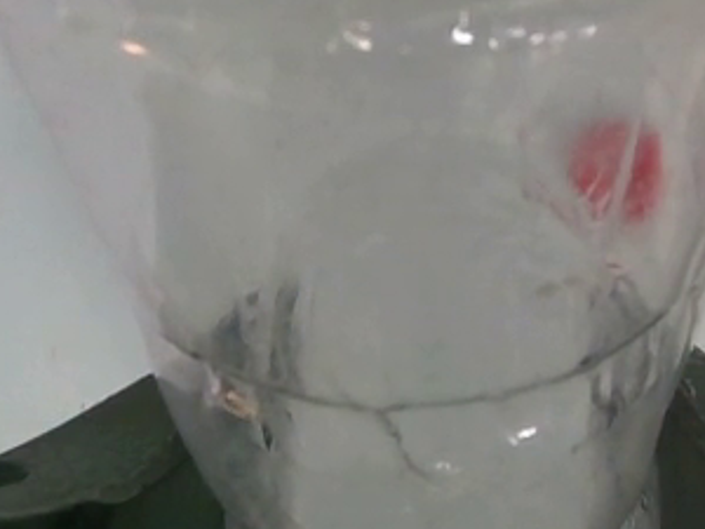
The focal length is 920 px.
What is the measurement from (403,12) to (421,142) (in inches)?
1.92

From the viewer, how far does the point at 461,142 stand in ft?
1.040

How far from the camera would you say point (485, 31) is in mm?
315

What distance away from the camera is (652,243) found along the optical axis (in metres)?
0.284

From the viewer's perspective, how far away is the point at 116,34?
0.376m

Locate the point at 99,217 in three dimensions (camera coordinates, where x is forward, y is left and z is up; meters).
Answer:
(0.395, 0.104, 0.020)

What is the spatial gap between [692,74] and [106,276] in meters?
0.244

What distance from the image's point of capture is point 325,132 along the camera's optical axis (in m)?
0.341

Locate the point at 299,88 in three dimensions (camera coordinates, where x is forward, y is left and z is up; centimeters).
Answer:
(34.6, 1.9, 6.6)

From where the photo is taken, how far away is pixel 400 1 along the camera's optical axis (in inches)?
12.99

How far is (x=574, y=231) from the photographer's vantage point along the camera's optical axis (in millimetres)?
296

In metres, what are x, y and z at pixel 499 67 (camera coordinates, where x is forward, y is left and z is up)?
(0.312, -0.051, 0.069)

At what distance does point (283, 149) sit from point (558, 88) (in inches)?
4.18

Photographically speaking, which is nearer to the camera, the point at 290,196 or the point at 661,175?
the point at 661,175

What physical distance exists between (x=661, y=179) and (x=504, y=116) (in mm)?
59

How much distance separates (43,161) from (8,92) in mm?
40

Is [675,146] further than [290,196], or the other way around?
[290,196]

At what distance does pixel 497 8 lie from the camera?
12.32 inches

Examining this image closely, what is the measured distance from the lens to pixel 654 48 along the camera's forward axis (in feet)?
0.948

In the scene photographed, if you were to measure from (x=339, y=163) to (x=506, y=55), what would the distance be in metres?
0.072
